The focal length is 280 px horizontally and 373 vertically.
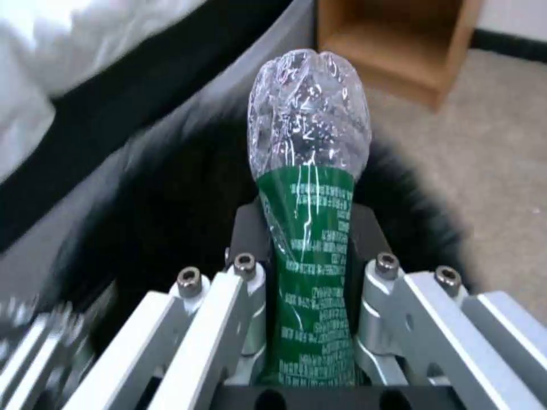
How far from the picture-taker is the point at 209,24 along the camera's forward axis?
0.621m

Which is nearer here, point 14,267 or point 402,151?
point 14,267

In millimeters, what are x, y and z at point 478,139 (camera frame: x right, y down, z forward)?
(554, -135, 743)

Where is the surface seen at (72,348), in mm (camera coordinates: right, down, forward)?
(-110, 58, 150)

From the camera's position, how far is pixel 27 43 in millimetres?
363

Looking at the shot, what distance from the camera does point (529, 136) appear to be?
28.54 inches

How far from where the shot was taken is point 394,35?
3.021 ft

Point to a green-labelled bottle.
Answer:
(311, 228)

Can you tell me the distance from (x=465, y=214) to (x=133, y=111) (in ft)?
2.432

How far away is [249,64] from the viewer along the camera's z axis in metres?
0.711

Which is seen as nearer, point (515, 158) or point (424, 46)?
point (515, 158)

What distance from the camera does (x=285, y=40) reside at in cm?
80.1

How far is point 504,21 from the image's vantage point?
0.844 meters

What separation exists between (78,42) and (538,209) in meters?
0.931

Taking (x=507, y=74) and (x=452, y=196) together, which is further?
(x=507, y=74)

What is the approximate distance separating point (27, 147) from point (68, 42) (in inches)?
5.07

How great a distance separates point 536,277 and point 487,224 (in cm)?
11.0

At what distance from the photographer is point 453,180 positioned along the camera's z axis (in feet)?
2.245
